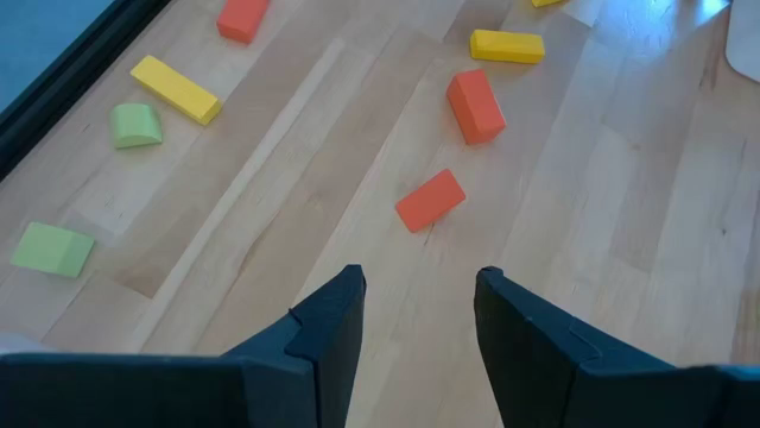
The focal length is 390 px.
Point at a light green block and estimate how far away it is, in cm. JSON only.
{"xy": [54, 249], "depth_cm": 25.9}
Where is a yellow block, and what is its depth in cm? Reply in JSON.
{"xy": [172, 87], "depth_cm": 32.1}
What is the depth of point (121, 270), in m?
0.287
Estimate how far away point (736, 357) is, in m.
0.356
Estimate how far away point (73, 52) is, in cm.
31.1
